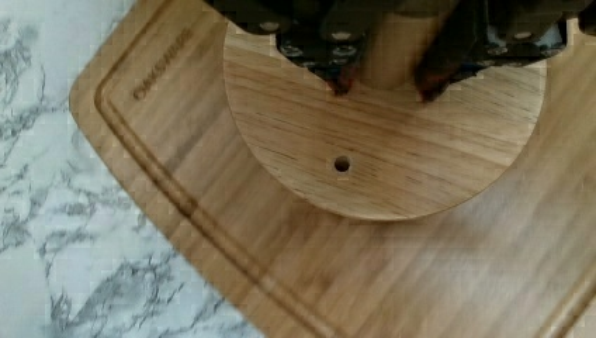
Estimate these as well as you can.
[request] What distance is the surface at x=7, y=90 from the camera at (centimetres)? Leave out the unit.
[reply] 28.9
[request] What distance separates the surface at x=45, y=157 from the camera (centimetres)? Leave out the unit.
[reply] 27.6
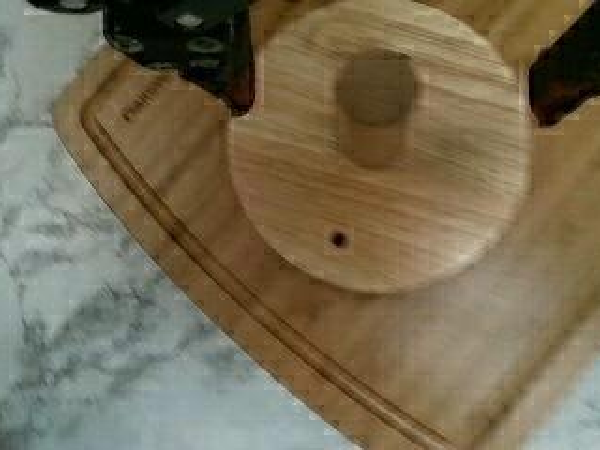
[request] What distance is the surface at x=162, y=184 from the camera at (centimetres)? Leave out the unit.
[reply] 31.0
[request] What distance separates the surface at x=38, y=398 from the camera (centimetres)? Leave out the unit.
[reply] 32.0
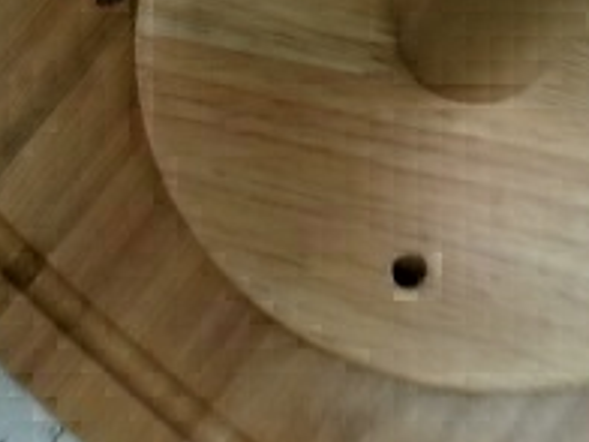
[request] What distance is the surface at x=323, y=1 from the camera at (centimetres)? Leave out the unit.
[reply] 19.8
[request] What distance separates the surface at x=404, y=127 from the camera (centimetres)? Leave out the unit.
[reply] 19.5
